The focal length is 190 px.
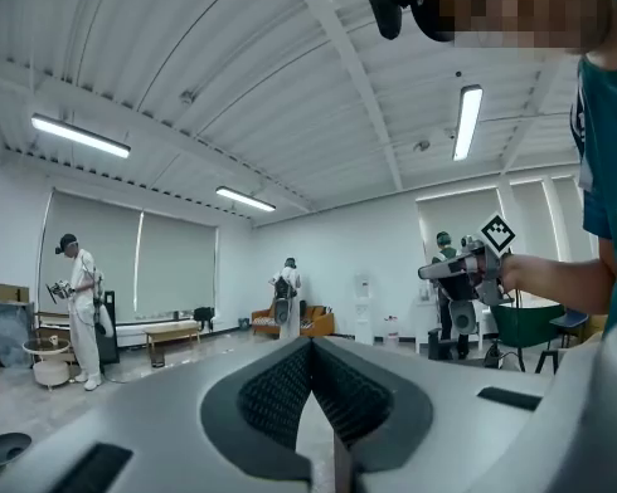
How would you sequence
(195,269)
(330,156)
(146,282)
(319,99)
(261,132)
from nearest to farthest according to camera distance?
1. (319,99)
2. (261,132)
3. (330,156)
4. (146,282)
5. (195,269)

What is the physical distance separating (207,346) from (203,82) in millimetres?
4215

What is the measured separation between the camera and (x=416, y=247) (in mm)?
3261

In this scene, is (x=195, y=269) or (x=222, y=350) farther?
(x=195, y=269)

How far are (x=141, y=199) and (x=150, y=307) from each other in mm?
2182

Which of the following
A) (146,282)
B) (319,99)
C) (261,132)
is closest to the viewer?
(319,99)

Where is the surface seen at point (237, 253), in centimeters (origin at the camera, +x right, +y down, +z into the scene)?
(-196.5, 19.4, 508.2)

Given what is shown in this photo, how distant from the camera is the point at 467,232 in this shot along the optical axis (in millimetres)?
2861

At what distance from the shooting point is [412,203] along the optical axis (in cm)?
338.9

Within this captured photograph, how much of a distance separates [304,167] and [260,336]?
3.782 metres

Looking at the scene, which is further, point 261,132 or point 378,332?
point 378,332

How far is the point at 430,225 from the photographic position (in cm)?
323.1

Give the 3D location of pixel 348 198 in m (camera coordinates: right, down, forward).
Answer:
(0.836, -1.030, 3.883)

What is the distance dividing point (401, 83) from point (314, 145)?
1.312 meters

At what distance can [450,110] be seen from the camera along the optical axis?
1581 millimetres

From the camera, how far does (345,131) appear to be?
2.107 m

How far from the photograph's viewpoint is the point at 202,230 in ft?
14.420

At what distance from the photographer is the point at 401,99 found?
1572 millimetres

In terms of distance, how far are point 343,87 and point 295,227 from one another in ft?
11.529

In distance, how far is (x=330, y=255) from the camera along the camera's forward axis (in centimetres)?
417.0

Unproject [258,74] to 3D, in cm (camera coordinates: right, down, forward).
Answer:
(-45.5, -151.6, 130.7)

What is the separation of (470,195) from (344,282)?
3.097 m

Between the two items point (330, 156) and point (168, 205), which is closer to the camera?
point (330, 156)
